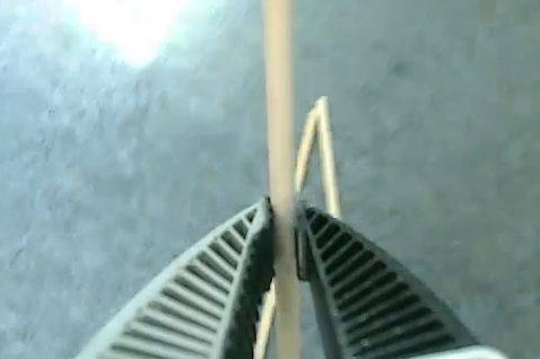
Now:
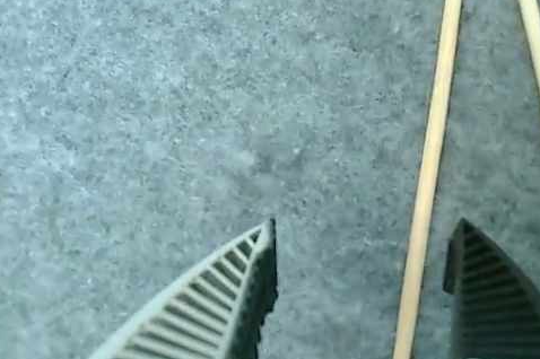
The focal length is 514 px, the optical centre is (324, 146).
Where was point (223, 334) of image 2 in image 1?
on the gripper
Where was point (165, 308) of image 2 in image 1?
on the gripper
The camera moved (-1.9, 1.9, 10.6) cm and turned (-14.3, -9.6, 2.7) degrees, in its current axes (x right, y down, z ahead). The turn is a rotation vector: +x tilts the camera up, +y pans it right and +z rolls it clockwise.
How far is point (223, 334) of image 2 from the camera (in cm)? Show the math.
In image 1: it moves with the camera, so can't triangulate
Depth by eye: about 9.1 cm
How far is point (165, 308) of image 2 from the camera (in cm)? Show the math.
In image 1: it moves with the camera, so can't triangulate
Depth by eye: about 9.6 cm
